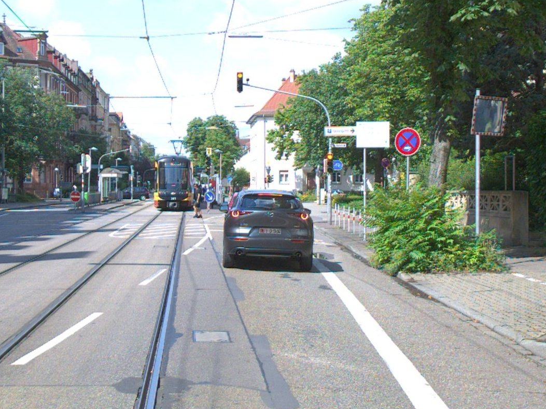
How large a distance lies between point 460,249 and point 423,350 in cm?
854

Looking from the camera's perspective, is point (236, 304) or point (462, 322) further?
point (236, 304)

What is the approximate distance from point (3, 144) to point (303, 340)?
63.9 meters

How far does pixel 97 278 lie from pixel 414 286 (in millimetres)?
5610

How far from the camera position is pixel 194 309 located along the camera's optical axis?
10.7 m

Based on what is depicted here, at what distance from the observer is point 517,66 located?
72.2 feet

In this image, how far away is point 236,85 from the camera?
37.2m

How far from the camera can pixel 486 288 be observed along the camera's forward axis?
14.1 meters

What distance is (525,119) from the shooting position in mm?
21237

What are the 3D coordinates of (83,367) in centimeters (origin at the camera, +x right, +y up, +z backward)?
(-162, -133, -712)

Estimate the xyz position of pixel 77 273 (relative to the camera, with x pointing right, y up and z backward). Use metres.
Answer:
(-3.54, -1.18, -15.05)

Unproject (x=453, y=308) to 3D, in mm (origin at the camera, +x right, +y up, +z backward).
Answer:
(2569, -1411, -12093)

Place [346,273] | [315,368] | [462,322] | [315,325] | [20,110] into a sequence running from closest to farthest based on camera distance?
[315,368]
[315,325]
[462,322]
[346,273]
[20,110]

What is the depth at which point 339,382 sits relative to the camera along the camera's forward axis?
691 centimetres

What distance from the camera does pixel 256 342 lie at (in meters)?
8.50

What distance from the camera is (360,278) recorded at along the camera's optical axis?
15.6 meters

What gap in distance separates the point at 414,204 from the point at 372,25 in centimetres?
3008

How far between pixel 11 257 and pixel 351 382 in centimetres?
1332

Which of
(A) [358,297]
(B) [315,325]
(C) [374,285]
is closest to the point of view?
(B) [315,325]

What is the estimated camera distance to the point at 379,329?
31.9 ft

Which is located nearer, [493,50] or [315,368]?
[315,368]

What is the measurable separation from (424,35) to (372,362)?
1056 cm

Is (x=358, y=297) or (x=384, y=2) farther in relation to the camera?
(x=384, y=2)
